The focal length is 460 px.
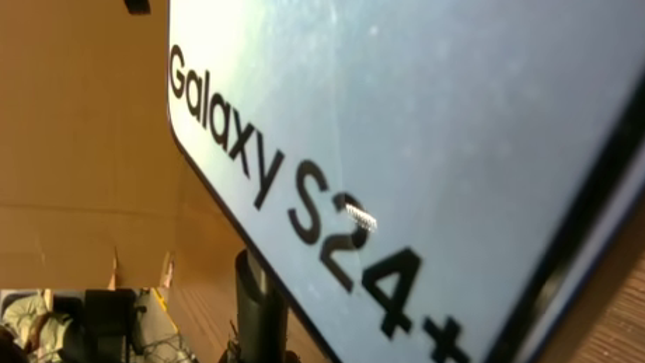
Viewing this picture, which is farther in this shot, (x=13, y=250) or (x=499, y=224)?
(x=13, y=250)

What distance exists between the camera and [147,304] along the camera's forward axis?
3568 millimetres

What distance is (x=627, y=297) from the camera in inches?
10.87

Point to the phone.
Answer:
[431,122]

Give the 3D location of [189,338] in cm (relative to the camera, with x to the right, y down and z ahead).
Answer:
(-23.2, 27.6, 76.5)

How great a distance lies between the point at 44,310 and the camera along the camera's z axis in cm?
341.9

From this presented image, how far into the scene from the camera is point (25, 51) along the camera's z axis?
676 millimetres

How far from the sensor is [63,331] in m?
3.391

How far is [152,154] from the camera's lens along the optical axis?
2.663ft

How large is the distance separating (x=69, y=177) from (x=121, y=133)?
0.116 m

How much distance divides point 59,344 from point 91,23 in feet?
11.420

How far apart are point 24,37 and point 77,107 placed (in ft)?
0.421

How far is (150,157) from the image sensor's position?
0.811 metres

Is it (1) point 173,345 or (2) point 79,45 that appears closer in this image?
(2) point 79,45

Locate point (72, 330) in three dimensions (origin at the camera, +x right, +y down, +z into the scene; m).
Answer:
(-2.031, 1.207, 3.433)

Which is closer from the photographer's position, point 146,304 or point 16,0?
point 16,0

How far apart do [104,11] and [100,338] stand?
11.496ft

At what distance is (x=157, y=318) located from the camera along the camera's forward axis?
3363 mm
